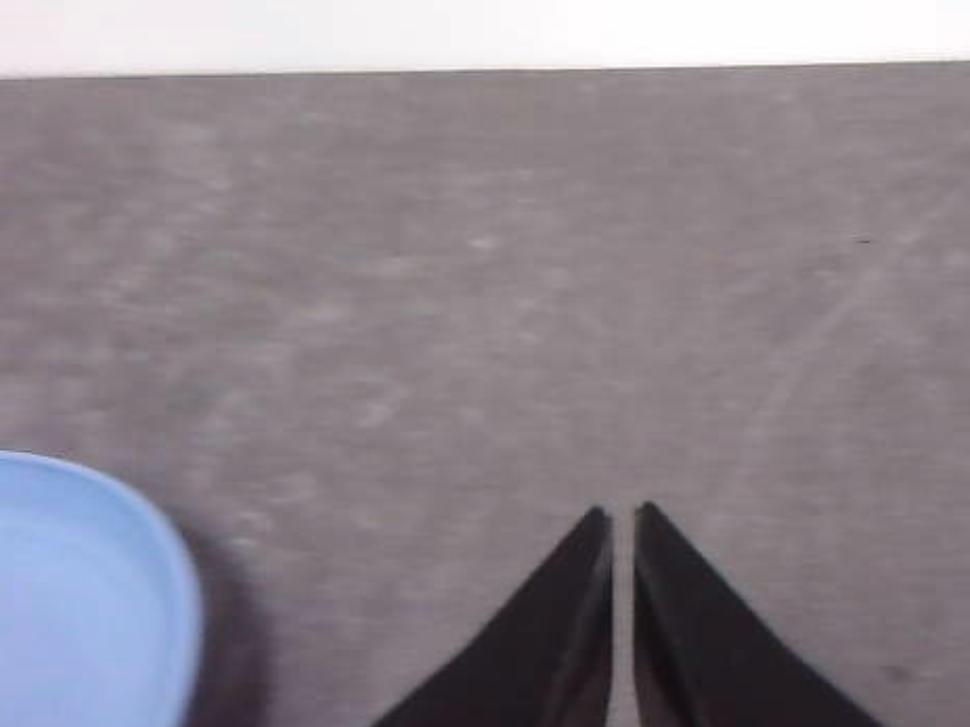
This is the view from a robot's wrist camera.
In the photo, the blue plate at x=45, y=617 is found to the left of the gripper.
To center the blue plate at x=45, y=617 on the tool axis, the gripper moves 16.1 centimeters to the left and 10.4 centimeters down.
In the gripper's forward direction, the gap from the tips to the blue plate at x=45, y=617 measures 11.3 centimeters.
